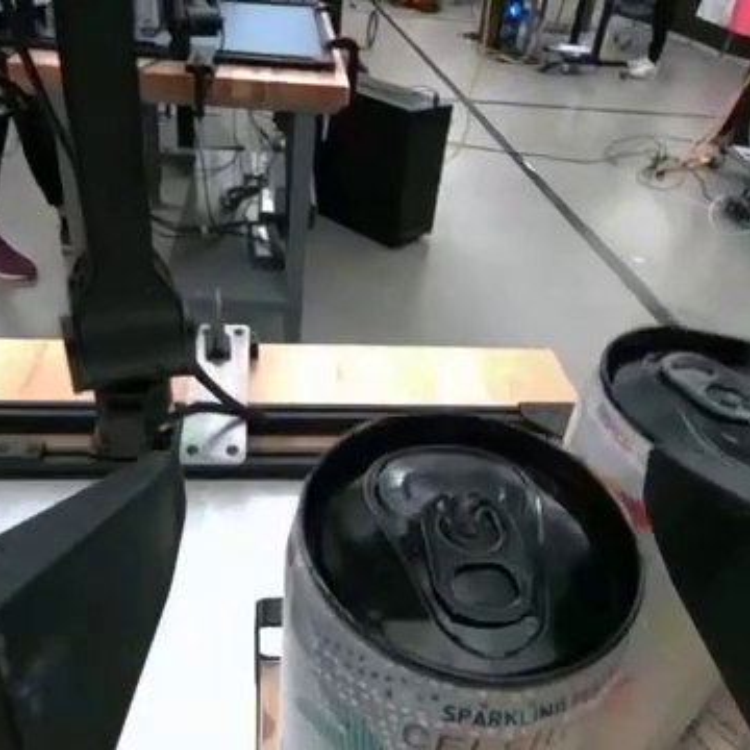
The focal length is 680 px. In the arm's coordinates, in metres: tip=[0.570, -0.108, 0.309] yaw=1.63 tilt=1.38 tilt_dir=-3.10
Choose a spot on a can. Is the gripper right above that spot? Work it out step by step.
Can: pixel (463, 561)
Where the gripper would land: (407, 536)
Offset right in the picture ≈ 0.009 m
Offset up in the picture ≈ -0.004 m
Picture right, in the arm's axes = (cos(yaw), sin(yaw)) = (cos(1.63), sin(1.63)) = (-0.059, 0.998)
Picture up, in the arm's axes = (-sin(yaw), cos(yaw)) = (-0.998, -0.059)
Move = offset right * picture right + offset up * picture up = 0.009 * (-0.059, 0.998) + (-0.004) * (-0.998, -0.059) = (0.003, 0.009) m
Goal = tip + move = (0.570, -0.108) + (0.003, 0.009) = (0.573, -0.099) m
Distance to move = sqrt(0.003^2 + 0.009^2) = 0.009 m
Lined up (within 0.02 m)? 0.009 < 0.02, so yes
